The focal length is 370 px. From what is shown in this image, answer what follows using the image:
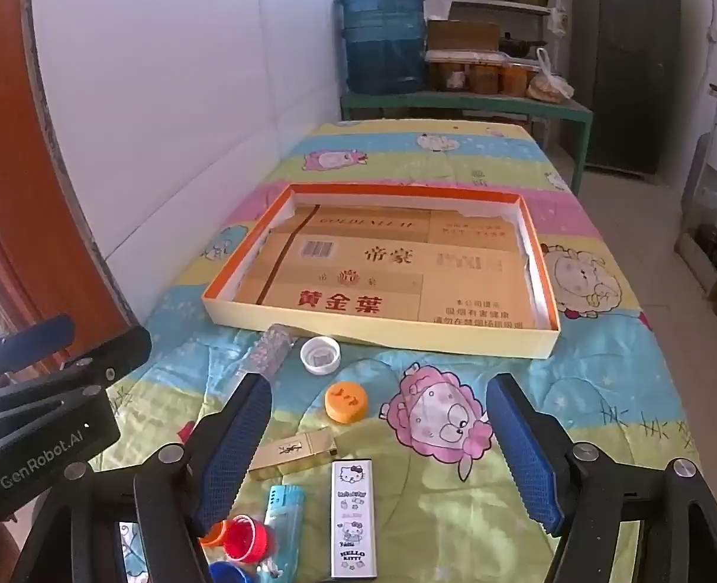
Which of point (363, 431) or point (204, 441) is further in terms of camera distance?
point (363, 431)

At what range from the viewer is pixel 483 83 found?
0.977m

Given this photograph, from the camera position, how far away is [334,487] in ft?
0.649

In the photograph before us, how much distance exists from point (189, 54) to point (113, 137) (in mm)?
165

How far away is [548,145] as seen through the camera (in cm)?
205.8

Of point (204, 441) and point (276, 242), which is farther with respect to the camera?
point (276, 242)

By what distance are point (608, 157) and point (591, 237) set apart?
6.240 ft

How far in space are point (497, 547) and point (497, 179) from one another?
0.497m

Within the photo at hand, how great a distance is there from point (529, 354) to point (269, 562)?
0.235m

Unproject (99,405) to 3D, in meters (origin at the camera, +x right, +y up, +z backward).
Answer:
(-0.087, -0.039, -0.096)

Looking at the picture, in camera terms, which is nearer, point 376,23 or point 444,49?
point 376,23

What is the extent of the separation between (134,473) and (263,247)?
34.5 cm

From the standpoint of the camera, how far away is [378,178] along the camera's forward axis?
53.8 cm

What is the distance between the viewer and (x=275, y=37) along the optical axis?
0.555 m

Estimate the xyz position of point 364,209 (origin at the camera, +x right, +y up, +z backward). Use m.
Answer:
(0.007, 0.103, -0.456)

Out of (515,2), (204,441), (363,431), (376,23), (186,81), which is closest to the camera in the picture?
(204,441)

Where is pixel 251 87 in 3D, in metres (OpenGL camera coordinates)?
(-0.181, 0.333, -0.516)

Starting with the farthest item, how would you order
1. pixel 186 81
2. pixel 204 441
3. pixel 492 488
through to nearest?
pixel 186 81, pixel 492 488, pixel 204 441

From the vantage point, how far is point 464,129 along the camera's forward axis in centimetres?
72.5

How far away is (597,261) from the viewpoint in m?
0.347

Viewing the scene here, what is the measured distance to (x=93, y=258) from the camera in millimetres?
275

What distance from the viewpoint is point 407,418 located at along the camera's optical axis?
0.788 feet

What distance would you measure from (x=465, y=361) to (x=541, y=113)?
1.004 meters
